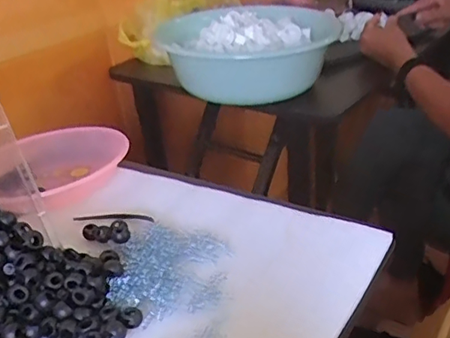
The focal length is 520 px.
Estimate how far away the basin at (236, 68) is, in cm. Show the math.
Endpoints: (154, 34), (341, 34)
Real span ≈ 31.0 cm
Apparent span = 341 - 154 = 187 px
Depth = focal length × real span / apparent span = 520 × 31.0 / 187 = 86.2 cm
